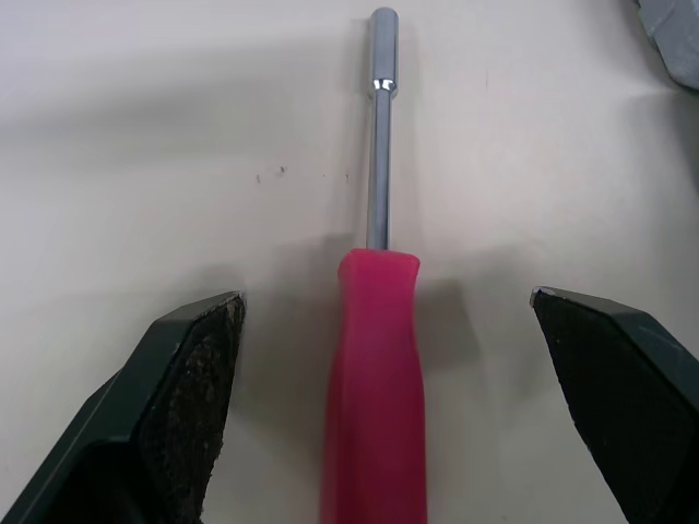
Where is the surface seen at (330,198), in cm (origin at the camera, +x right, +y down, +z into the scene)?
(-0.7, -1.8, 12.1)

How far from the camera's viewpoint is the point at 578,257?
12.4 cm

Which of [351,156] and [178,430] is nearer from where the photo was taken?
[178,430]

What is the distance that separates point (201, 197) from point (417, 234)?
6.0 cm

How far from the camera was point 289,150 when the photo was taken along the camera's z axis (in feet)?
0.407

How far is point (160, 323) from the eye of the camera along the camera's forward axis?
0.073 m

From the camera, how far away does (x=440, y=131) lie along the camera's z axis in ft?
0.437

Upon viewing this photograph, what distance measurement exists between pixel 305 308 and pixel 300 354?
12 millimetres

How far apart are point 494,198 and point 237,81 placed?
0.279 feet

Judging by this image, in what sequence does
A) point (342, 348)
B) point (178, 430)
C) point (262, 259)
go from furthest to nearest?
point (262, 259)
point (342, 348)
point (178, 430)

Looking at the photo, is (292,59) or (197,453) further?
(292,59)

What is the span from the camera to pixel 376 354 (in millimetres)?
86

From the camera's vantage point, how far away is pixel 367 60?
0.455 feet

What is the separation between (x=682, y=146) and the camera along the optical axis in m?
0.133

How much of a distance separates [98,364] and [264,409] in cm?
4.0

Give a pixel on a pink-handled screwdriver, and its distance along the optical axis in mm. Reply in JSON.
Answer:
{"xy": [377, 383], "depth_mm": 83}

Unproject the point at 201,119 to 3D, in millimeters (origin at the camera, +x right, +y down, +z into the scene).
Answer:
(-44, -41, 123)

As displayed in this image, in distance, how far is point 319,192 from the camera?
121mm
